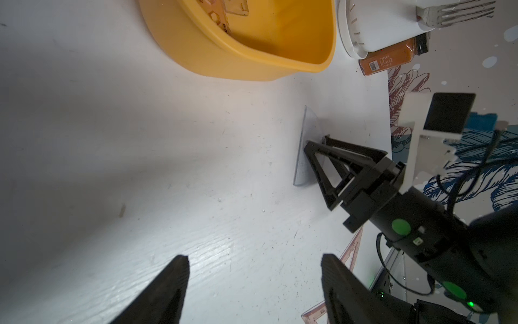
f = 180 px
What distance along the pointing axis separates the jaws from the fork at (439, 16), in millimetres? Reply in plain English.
The approach-axis offset between the TCP and the fork at (439, 16) is 241 millimetres.
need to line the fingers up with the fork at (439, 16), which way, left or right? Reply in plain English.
To bring the tool in line with the fork at (439, 16), nudge it right.
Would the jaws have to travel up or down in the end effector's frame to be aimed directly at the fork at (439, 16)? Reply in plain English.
To aim directly at the fork at (439, 16), the end effector must shift, in its own frame, up.
